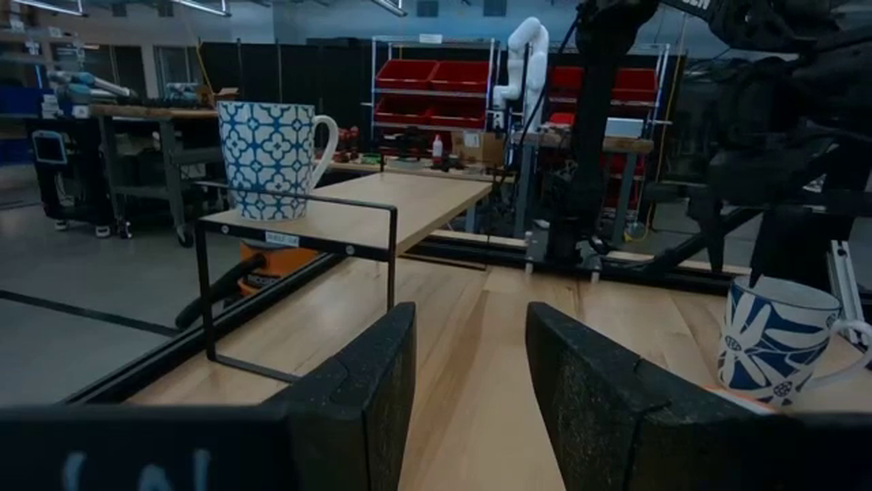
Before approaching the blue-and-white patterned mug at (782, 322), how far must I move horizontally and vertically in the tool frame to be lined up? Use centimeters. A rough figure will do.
Right 30 cm / down 14 cm.
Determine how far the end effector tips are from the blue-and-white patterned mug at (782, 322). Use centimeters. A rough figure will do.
~41 cm.
